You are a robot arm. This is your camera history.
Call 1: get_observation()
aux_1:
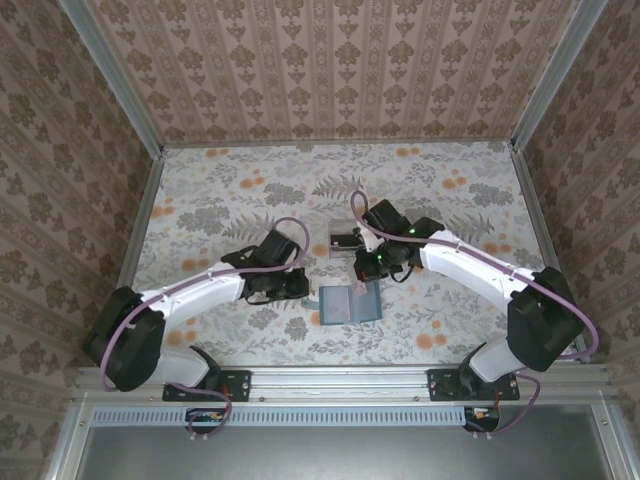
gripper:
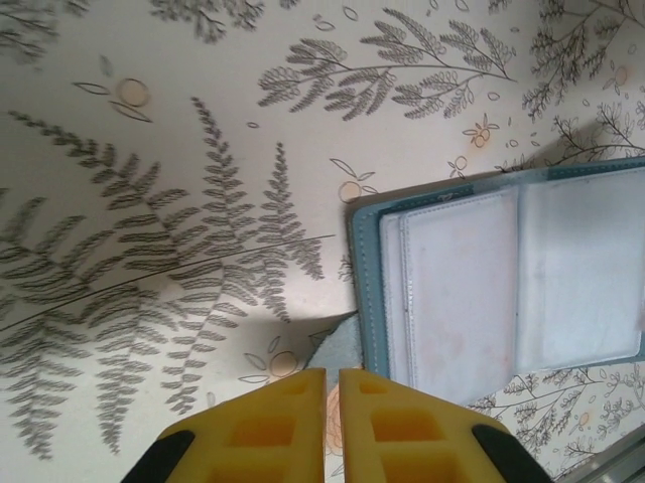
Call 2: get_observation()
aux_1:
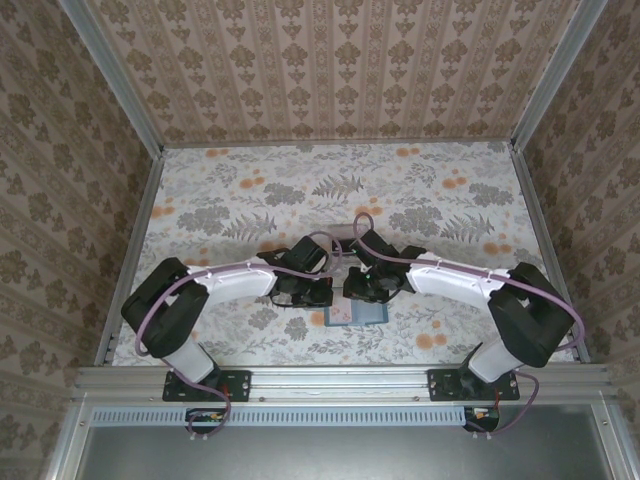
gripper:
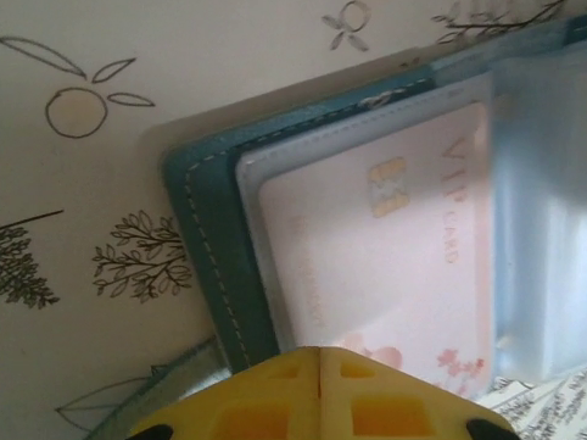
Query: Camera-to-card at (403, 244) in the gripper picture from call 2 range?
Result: 10.1 cm
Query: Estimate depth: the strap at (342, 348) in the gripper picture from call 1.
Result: 14.8 cm
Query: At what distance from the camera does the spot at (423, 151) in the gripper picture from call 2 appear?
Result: 9.4 cm
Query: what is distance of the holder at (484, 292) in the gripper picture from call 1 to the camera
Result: 16.6 cm
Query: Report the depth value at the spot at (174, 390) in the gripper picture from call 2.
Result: 9.8 cm
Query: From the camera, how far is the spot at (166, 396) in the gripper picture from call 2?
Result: 9.8 cm
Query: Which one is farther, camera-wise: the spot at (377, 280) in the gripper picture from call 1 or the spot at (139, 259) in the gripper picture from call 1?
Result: the spot at (377, 280) in the gripper picture from call 1
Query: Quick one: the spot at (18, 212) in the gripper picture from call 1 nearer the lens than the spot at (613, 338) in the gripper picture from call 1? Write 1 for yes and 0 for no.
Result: 1
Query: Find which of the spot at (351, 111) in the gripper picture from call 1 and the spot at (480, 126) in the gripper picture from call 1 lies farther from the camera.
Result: the spot at (480, 126) in the gripper picture from call 1
